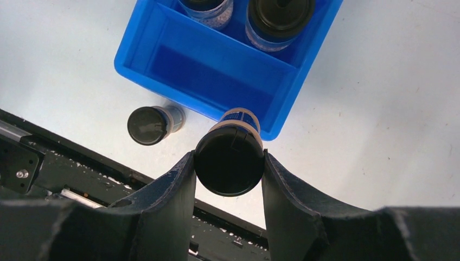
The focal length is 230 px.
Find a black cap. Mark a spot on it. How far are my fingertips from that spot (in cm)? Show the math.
Where the fingertips would meet: pixel (229, 157), depth ≈ 14.9 cm
Black cap: pixel (147, 123), depth ≈ 24.2 cm
Forward = object depth − fingertip depth = 24.2 − 14.9 = 9.3 cm
Right of the fingertips ≈ -8.5 cm
Down from the fingertips ≈ -2.4 cm
Distance = √(forward² + right² + down²) = √(9.3² + (-8.5)² + (-2.4)²) = 12.8 cm
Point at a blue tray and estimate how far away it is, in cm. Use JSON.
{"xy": [197, 63], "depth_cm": 33.2}
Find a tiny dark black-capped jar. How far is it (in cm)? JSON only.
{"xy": [211, 12], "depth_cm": 24.5}
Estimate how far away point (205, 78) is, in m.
0.334
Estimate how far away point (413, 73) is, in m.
0.335
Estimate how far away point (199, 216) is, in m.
0.369
